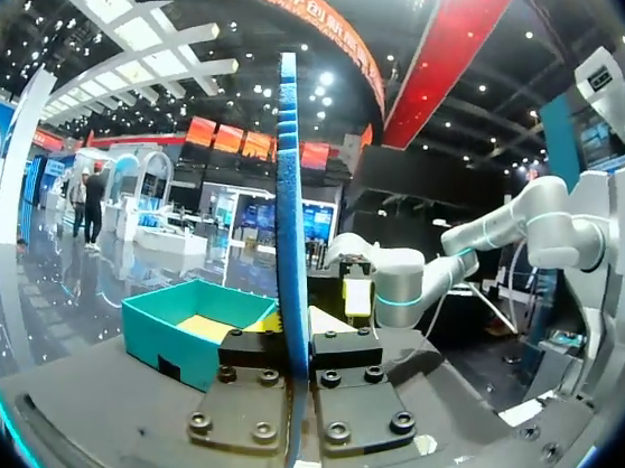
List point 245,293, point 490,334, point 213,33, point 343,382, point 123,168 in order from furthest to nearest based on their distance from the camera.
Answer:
point 123,168
point 213,33
point 490,334
point 245,293
point 343,382

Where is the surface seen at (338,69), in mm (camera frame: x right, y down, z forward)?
(555, -3399, 4058)

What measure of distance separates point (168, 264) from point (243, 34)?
5.120 meters

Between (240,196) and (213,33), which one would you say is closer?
(213,33)

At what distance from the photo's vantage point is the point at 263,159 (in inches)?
236.93

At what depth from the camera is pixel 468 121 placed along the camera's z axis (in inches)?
173.13

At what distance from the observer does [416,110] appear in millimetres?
4020

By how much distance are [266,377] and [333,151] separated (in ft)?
21.226

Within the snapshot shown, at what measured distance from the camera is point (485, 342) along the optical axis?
222.1cm

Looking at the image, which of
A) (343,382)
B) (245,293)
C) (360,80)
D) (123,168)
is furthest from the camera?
(123,168)

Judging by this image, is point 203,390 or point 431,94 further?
point 431,94

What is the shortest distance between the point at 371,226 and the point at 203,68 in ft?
16.936

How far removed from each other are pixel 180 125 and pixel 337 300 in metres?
7.655

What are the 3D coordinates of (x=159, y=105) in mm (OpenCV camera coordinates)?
(-4921, -4038, 5603)

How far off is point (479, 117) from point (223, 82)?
653.8 centimetres

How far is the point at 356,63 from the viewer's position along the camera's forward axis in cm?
370.6

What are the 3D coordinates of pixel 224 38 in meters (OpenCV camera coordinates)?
(-1.880, -4.119, 3.491)

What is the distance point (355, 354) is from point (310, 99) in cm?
606.4

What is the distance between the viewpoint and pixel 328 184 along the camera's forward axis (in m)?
6.064

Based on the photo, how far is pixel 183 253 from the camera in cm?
466.0

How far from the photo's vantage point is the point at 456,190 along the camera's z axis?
106.72 inches

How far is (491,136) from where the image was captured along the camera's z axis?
451.0 centimetres

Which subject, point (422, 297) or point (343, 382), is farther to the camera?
point (422, 297)
